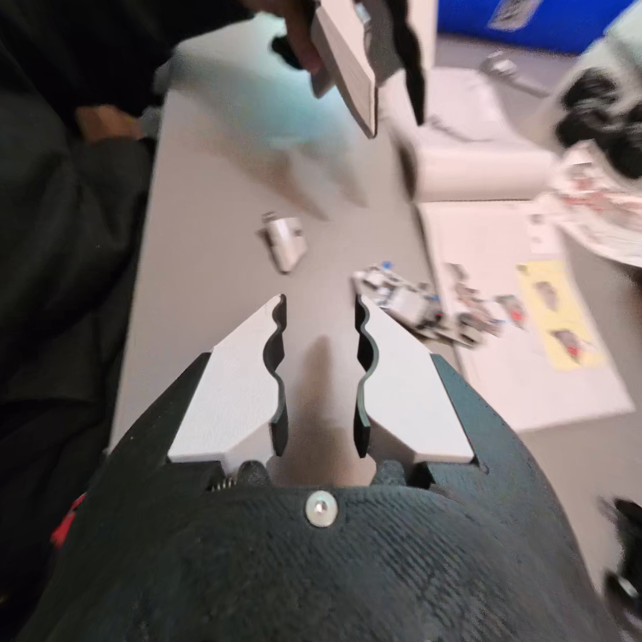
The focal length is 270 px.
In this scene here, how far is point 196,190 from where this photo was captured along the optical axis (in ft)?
0.71

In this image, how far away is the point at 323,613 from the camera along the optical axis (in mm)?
38

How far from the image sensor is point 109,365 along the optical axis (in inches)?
7.08

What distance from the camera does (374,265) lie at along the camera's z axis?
20.0 centimetres

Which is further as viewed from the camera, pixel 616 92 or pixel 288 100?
pixel 616 92

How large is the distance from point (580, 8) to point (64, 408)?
649 mm

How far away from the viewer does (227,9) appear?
211 mm

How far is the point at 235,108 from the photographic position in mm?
250

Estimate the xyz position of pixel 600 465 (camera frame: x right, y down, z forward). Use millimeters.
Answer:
(193, 100, 186)

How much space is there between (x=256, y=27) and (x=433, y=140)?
0.23 m

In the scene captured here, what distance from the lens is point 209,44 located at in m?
0.27

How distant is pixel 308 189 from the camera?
0.761 ft

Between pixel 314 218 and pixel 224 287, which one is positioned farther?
pixel 314 218

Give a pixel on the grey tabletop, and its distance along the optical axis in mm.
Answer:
(222, 312), 186 mm

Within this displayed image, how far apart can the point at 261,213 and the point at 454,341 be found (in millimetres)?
180

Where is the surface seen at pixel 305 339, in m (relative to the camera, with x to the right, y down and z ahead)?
(-0.011, 0.013, 0.188)

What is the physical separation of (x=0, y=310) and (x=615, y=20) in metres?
0.68

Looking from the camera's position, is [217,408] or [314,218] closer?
[217,408]
